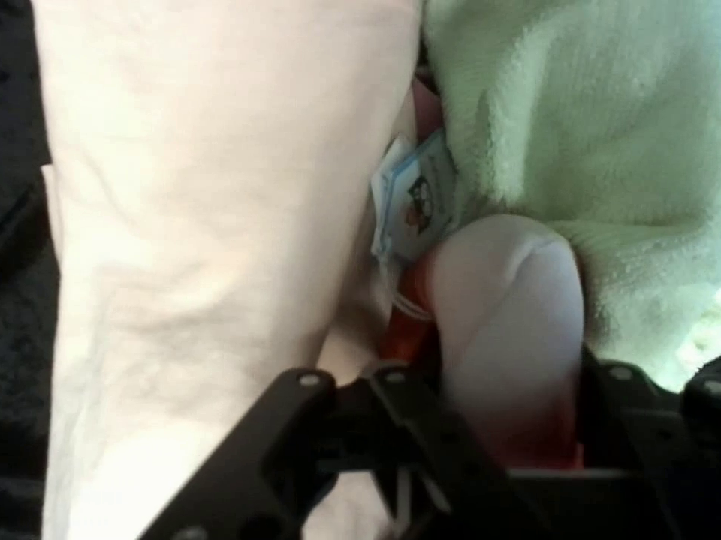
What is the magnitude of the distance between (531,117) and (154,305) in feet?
0.408

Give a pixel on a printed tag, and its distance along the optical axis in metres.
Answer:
(418,198), 0.178 metres

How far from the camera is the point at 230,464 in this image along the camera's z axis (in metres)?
0.097

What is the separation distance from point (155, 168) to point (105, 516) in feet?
0.342

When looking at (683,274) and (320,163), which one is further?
(320,163)

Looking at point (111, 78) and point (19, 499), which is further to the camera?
point (19, 499)

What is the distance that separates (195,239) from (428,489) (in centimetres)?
10.9

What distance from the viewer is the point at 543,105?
0.155 m

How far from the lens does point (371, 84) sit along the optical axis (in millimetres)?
166

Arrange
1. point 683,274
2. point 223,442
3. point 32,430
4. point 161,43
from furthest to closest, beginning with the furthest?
1. point 32,430
2. point 161,43
3. point 683,274
4. point 223,442

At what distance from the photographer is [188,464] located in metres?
0.162

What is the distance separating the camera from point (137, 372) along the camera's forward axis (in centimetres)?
16.8

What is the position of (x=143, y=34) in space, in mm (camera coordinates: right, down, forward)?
(-61, -67, 160)

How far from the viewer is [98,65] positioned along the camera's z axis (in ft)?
0.534

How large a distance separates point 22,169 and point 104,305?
8.8 centimetres

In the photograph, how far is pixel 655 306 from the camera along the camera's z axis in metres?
0.140

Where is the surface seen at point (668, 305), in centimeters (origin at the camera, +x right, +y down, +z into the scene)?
(8.1, 0.9, 14.0)

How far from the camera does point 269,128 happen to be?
164 mm
